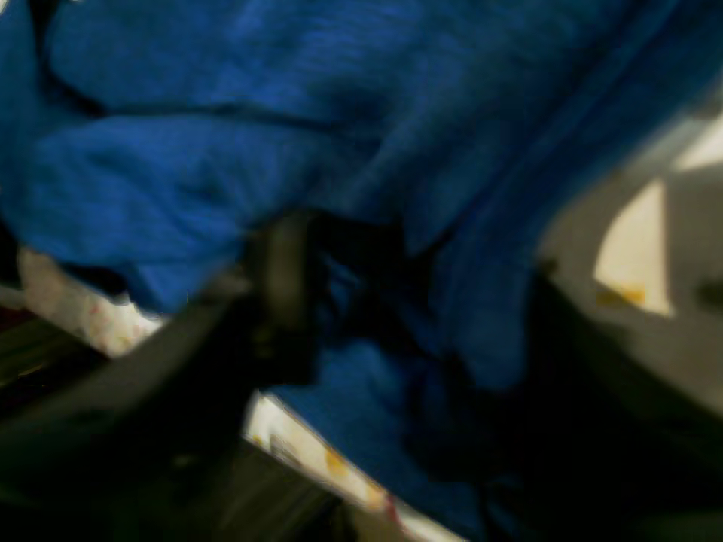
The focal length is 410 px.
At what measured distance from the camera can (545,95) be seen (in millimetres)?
71

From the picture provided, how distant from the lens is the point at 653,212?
0.077m

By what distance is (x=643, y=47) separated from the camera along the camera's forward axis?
6.1 centimetres

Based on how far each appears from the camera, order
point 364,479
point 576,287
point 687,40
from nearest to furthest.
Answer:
point 687,40 < point 576,287 < point 364,479

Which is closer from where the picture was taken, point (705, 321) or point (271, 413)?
point (705, 321)

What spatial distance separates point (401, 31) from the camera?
0.280 feet

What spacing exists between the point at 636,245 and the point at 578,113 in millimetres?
30

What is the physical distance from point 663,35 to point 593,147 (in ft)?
0.060

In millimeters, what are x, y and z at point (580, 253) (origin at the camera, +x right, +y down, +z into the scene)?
(43, -3, 79)

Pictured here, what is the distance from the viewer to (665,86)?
0.062 meters

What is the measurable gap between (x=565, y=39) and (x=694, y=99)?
0.074 ft

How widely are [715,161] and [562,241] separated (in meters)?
0.028

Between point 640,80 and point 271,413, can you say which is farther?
point 271,413

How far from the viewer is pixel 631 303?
8.3cm

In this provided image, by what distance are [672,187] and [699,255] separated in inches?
0.54

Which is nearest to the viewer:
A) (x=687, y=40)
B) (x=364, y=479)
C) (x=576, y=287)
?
(x=687, y=40)

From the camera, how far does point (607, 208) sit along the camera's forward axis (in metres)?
0.078

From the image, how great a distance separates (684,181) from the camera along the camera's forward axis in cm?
7.2

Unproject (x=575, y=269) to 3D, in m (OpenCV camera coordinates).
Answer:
(0.043, 0.000, 0.080)

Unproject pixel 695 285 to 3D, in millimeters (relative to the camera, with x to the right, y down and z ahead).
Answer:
(64, 3, 76)

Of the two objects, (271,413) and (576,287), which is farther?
(271,413)

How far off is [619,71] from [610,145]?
0.011 metres

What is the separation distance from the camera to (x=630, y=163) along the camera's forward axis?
71 millimetres
